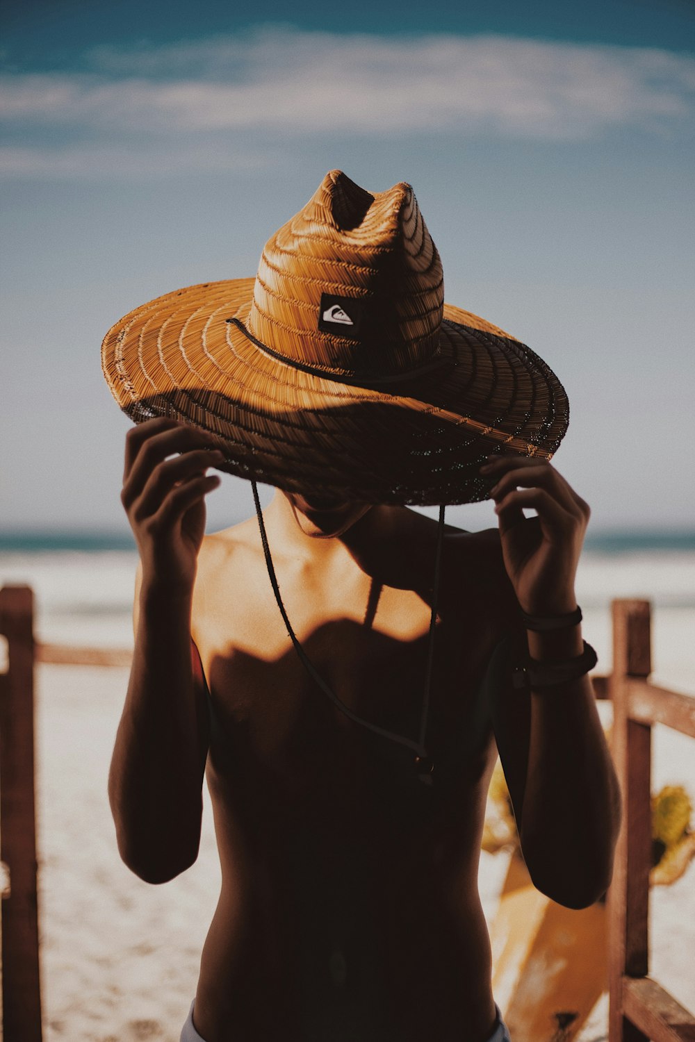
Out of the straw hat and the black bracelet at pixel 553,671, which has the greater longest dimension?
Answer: straw hat
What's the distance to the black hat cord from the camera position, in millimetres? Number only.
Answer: 1099
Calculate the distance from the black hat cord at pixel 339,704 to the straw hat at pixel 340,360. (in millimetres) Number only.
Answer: 317
